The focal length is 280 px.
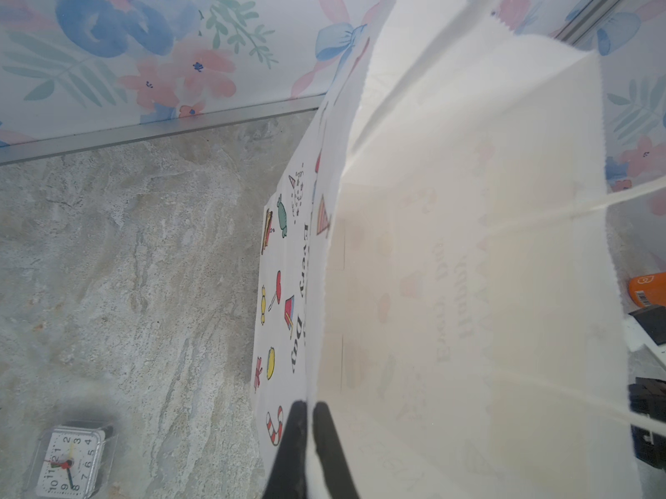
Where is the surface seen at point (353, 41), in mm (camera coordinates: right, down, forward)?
(30, -295, 434)

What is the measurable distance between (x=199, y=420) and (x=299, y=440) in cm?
30.0

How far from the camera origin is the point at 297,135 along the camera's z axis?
17.29 inches

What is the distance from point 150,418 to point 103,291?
0.147 meters

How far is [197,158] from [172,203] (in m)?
0.073

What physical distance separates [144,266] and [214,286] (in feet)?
0.286

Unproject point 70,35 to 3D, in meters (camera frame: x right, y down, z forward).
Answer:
(-0.273, -0.208, 0.276)

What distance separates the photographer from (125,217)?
1.114ft

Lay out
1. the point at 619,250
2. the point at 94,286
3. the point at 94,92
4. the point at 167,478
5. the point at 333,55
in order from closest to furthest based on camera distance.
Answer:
the point at 167,478 → the point at 94,286 → the point at 94,92 → the point at 333,55 → the point at 619,250

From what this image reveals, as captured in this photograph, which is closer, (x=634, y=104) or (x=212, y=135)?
(x=212, y=135)

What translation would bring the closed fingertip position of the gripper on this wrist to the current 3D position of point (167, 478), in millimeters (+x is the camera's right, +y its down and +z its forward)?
(-169, 175, 187)

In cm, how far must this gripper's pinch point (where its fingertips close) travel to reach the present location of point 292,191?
10.5

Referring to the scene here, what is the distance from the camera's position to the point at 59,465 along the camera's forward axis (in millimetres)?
243

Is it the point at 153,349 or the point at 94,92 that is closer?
the point at 153,349

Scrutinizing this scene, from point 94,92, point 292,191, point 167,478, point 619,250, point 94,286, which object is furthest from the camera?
point 619,250

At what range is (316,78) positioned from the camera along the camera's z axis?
1.527 ft

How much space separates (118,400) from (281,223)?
283mm

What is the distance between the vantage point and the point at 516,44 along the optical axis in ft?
0.368

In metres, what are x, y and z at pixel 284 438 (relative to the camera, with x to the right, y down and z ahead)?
(-0.013, 0.049, 0.075)

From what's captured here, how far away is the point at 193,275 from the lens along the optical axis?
342 millimetres

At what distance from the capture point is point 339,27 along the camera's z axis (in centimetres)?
40.3

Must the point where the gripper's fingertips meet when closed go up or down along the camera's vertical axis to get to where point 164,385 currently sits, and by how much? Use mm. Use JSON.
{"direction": "down", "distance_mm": 92}

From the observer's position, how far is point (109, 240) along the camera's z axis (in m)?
0.328

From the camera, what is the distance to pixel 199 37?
0.333 meters

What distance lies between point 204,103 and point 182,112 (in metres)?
0.036

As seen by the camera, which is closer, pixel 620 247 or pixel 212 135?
pixel 212 135

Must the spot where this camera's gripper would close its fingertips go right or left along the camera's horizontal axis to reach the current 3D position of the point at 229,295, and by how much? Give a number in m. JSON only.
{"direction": "left", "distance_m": 0.125}
